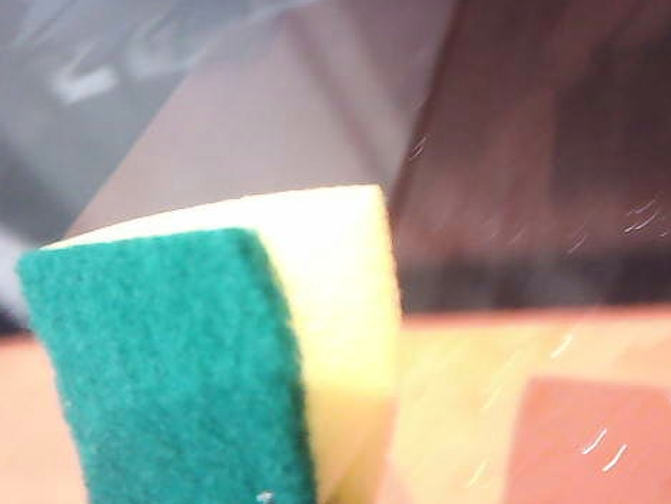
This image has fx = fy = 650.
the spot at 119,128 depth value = 748 millimetres.
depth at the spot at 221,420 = 96 millimetres.
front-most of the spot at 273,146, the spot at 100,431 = The spot at 100,431.
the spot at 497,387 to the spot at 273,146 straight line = 356 millimetres.
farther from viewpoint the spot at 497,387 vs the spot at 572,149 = The spot at 572,149.
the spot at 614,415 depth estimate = 284 millimetres.
